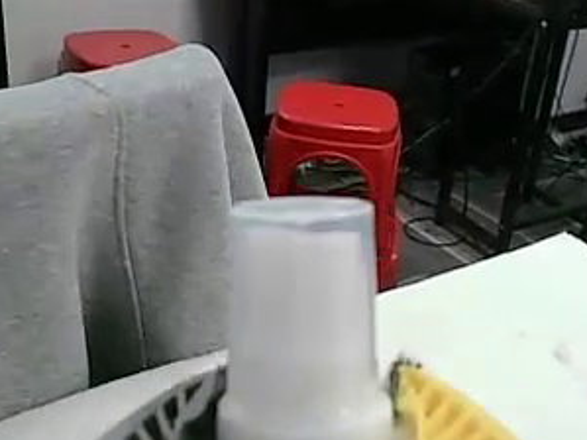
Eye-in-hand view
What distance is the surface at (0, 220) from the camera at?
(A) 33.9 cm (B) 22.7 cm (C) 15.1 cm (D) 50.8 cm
(D)
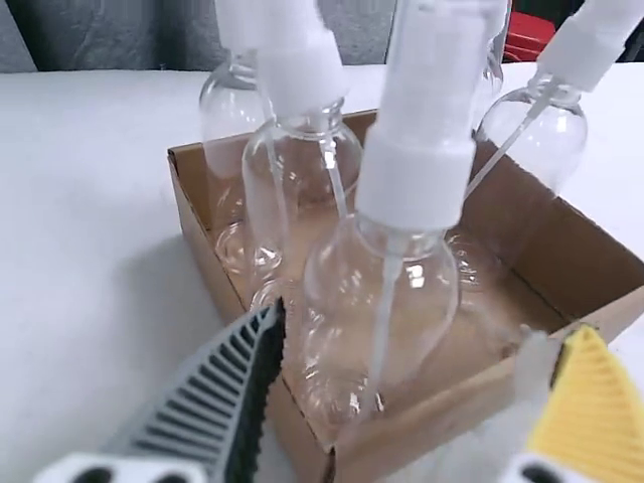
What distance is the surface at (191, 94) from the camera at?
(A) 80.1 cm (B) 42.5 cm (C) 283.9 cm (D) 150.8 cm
(B)
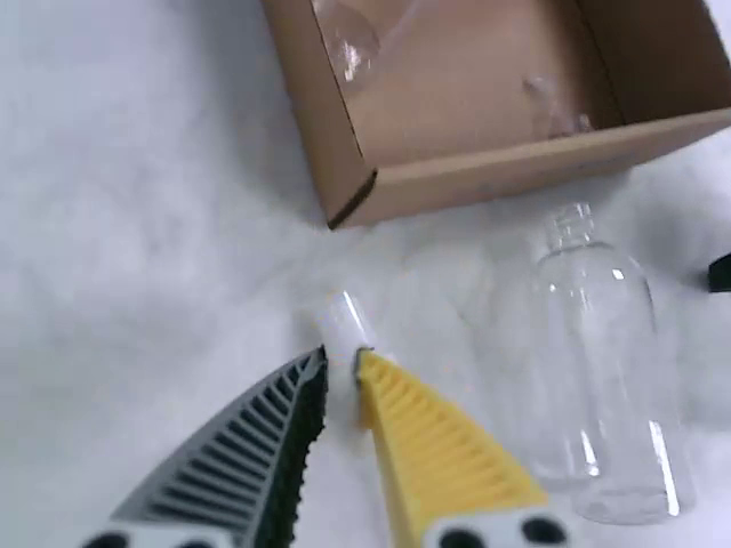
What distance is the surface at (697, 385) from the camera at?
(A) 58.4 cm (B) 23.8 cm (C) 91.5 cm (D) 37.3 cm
(B)
